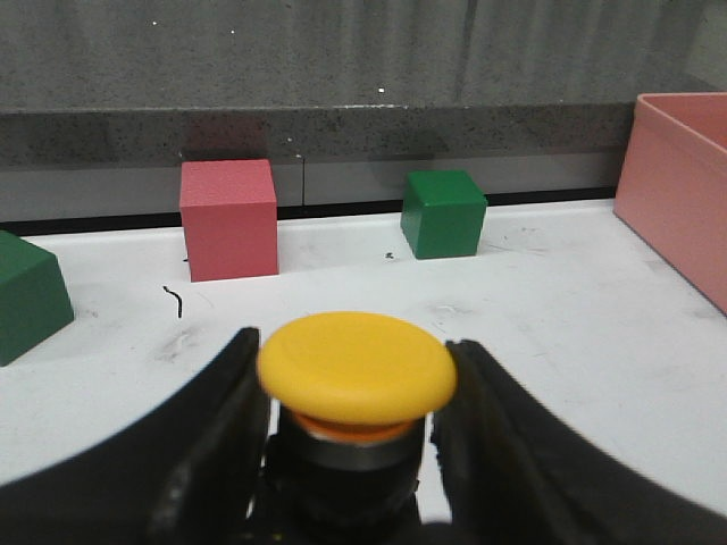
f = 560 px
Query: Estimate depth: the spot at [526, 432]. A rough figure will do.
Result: 8 centimeters
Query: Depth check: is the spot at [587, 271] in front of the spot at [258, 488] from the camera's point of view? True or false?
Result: false
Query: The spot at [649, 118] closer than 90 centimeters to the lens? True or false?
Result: true
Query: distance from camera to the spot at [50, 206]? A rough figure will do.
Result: 41 centimeters
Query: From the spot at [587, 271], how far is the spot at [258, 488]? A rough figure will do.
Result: 36 centimeters
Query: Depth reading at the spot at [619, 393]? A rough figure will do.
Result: 32 centimeters
